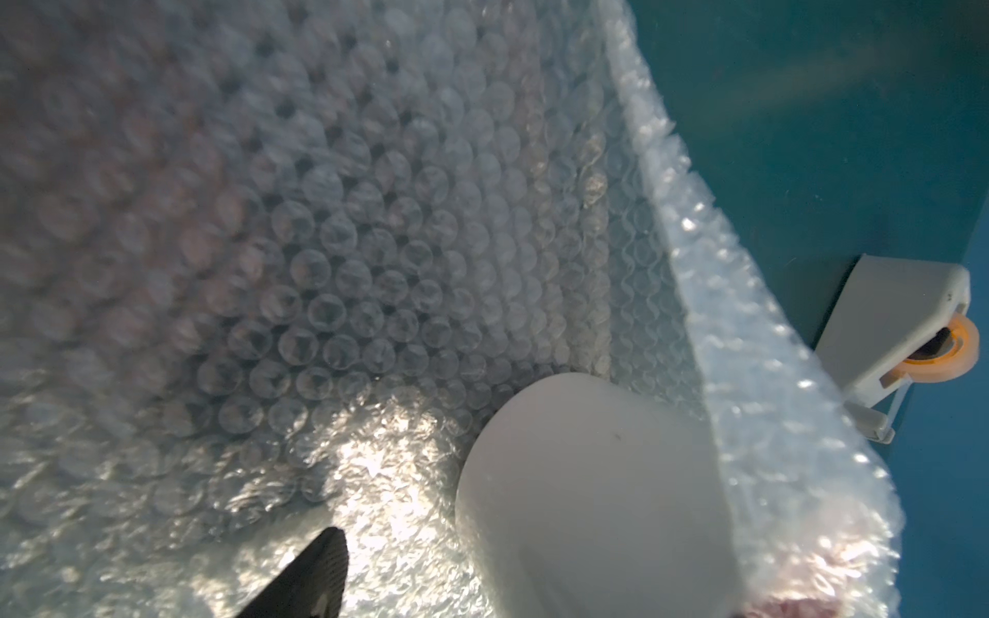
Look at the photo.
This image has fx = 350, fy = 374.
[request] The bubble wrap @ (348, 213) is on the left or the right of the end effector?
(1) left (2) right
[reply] (1)
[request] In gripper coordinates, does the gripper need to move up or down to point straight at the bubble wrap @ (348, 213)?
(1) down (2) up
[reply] (2)
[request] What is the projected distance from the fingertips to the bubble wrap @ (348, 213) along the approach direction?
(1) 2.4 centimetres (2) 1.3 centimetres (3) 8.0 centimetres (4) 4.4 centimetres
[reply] (1)
